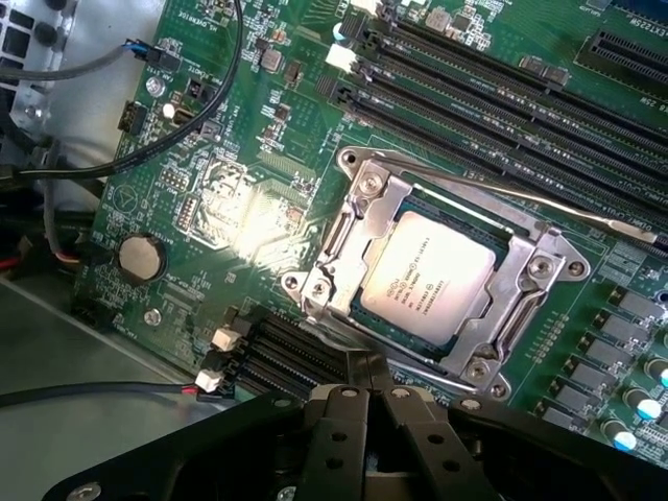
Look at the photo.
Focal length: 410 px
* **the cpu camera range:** 154 millimetres.
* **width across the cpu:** 38 millimetres.
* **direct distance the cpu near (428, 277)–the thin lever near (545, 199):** 49 millimetres.
